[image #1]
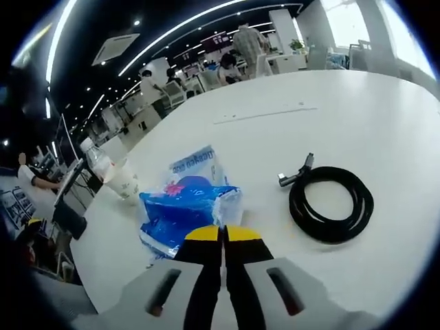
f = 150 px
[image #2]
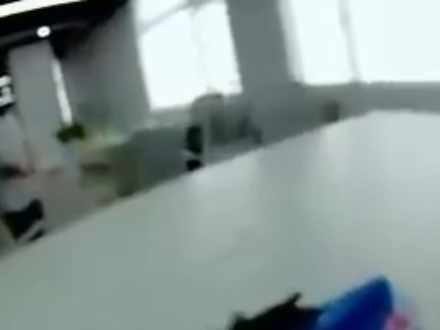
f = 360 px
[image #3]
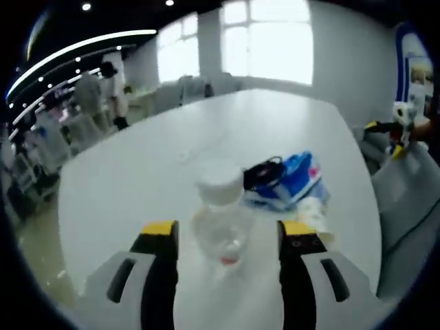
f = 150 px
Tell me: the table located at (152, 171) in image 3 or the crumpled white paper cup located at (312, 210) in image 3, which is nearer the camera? crumpled white paper cup
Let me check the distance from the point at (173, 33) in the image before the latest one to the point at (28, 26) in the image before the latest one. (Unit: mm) 2357
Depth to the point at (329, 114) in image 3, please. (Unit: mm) 939
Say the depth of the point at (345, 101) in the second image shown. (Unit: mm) 2730
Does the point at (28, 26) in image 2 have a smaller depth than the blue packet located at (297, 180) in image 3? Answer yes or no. No
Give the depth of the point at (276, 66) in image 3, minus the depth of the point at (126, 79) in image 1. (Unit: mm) -2273
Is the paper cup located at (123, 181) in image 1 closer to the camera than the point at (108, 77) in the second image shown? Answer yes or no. Yes
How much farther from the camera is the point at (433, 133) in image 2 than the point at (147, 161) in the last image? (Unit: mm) 870
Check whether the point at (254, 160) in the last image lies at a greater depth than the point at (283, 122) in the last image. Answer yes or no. No
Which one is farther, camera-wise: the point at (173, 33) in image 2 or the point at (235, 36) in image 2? point at (173, 33) in image 2
